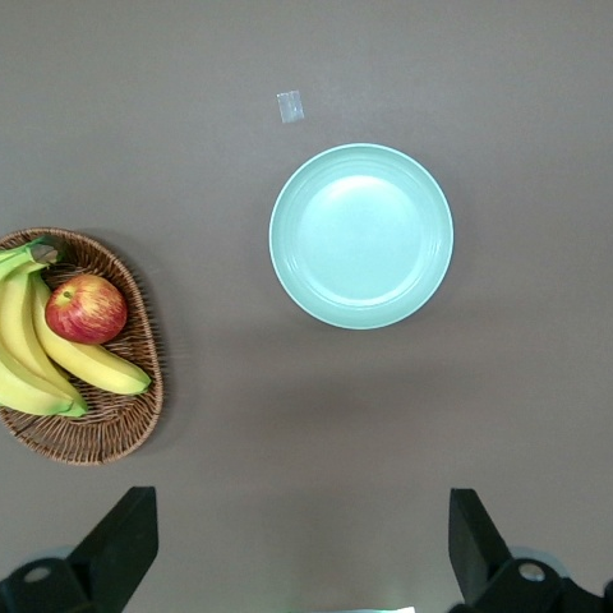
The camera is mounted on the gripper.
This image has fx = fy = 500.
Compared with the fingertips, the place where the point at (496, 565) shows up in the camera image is lower.
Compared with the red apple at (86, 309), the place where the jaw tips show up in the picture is lower.
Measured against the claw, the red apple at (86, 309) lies left.
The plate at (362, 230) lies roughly 41.4 cm from the fingertips.
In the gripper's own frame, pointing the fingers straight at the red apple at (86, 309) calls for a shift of 24.6 cm to the left and 3.5 cm up.
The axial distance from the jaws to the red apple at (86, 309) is 34.4 cm.
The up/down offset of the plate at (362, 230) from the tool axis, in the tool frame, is 11.8 cm up.
